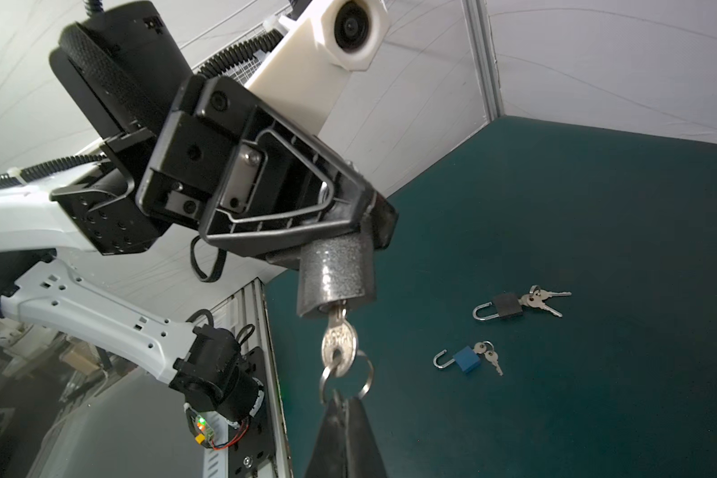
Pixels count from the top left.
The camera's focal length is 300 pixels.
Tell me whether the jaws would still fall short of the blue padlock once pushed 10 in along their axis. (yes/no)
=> no
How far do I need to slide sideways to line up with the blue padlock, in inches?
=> right by 6.0 in
